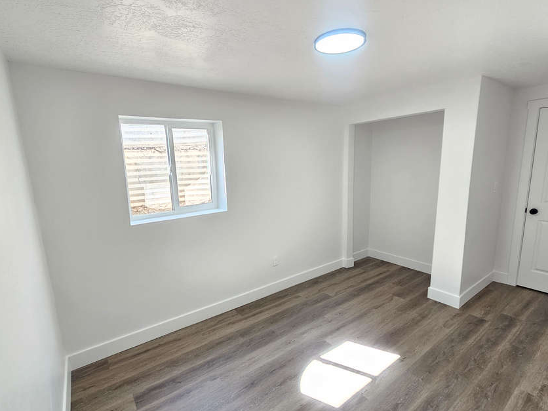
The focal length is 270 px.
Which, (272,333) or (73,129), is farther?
(272,333)

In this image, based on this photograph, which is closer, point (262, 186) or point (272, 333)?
point (272, 333)

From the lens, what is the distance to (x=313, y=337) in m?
2.54

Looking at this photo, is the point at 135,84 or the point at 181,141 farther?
the point at 181,141

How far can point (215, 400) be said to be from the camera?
75.1 inches

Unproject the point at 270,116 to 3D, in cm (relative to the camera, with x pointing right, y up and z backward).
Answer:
(-4, 100, -310)

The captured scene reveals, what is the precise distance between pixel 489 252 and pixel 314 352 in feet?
8.56

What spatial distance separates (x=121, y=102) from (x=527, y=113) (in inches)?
165

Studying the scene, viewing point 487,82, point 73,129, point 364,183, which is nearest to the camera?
point 73,129

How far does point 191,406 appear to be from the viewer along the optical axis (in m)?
1.87

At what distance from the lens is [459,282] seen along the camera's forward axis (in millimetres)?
2893

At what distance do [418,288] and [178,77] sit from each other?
3.50m

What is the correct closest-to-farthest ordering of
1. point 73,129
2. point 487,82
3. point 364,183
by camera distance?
point 73,129
point 487,82
point 364,183

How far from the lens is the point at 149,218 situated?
101 inches

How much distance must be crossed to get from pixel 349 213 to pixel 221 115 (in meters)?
2.28

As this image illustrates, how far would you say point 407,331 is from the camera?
2570 millimetres

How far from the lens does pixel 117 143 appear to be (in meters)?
2.23

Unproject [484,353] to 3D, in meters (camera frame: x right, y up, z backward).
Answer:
(1.74, -1.22, -2.24)

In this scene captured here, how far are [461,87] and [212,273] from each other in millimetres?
3071

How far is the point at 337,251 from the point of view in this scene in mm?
4058

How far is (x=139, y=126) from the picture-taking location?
2.48 meters

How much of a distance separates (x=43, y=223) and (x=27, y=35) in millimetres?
1230

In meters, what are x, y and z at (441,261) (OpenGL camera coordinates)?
(1.85, -0.62, -3.01)
